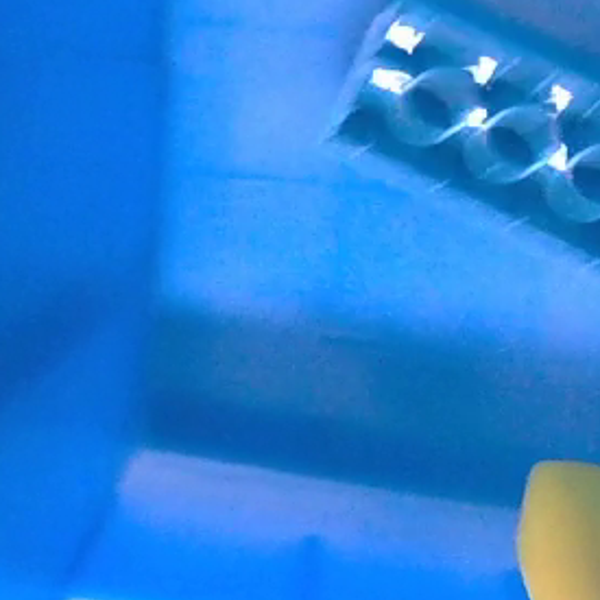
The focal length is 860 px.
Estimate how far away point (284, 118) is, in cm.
18.8
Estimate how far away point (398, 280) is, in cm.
18.7
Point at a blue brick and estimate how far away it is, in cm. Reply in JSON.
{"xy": [531, 147], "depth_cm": 16.9}
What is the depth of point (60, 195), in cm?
14.8
